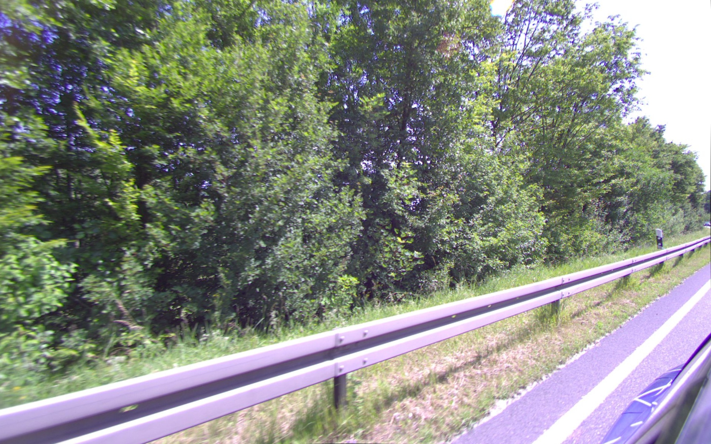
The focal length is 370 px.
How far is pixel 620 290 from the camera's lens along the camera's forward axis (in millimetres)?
7261

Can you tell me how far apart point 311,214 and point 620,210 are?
20.7 meters

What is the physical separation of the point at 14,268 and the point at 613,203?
84.0ft

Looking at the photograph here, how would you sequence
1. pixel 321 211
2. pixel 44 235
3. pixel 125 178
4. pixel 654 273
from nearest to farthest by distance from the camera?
pixel 44 235
pixel 125 178
pixel 321 211
pixel 654 273

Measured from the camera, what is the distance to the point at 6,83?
4.32 m

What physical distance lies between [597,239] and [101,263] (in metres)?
17.4

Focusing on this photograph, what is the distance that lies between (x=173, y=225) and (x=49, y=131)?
91.4 inches

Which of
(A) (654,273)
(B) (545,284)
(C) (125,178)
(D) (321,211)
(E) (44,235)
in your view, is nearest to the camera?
(E) (44,235)

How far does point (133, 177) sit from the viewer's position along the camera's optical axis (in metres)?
5.20

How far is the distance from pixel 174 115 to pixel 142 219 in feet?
4.79

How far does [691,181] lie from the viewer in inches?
1495

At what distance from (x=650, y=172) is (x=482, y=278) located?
18.4m

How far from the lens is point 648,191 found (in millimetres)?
21779

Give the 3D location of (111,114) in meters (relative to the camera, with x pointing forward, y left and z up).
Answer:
(5.25, 3.41, 1.41)

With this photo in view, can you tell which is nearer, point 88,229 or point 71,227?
point 88,229

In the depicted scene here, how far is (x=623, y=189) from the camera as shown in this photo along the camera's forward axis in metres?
20.5

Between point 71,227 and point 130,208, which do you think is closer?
point 130,208

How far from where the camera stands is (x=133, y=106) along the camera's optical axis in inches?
179

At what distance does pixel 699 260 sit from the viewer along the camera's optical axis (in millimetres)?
13583

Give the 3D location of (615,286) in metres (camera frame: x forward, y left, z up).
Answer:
(7.76, -5.58, -1.39)

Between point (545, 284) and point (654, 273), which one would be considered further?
point (654, 273)

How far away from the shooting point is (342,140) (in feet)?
25.5

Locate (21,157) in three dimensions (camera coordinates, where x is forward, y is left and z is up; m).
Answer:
(4.35, 3.90, 0.68)
